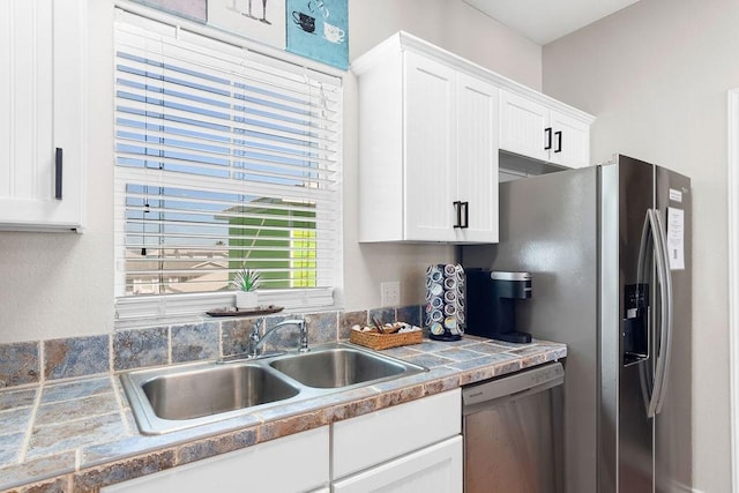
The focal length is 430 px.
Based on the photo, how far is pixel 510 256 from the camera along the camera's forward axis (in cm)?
207

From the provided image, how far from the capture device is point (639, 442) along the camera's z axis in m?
1.78

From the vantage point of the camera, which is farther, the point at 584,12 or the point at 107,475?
the point at 584,12

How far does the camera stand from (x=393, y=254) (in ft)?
7.00

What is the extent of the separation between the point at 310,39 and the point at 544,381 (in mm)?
1737

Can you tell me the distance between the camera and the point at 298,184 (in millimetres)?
1935

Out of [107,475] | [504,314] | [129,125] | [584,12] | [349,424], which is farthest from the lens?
[584,12]

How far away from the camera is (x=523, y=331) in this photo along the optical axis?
6.61 ft

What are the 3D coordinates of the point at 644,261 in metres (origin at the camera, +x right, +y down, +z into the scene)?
(1.18, 0.06, 1.82)

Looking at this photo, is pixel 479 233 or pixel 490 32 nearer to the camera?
pixel 479 233

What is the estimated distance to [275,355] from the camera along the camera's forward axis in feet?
5.42

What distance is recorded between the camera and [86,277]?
1.37 meters

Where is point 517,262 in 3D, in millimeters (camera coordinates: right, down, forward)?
(709, 77, 2039)

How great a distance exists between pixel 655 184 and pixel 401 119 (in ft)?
3.83

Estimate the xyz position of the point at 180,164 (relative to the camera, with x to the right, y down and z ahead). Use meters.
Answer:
(-0.71, -0.31, 1.60)

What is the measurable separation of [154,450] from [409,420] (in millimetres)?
709

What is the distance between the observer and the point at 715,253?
219 centimetres

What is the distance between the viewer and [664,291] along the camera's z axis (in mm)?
1869

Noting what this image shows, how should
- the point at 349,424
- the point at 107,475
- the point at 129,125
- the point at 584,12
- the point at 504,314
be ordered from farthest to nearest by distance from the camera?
1. the point at 584,12
2. the point at 504,314
3. the point at 129,125
4. the point at 349,424
5. the point at 107,475

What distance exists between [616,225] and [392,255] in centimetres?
98

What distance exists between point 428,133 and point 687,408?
195cm

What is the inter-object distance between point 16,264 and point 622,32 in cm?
318

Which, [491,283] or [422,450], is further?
[491,283]
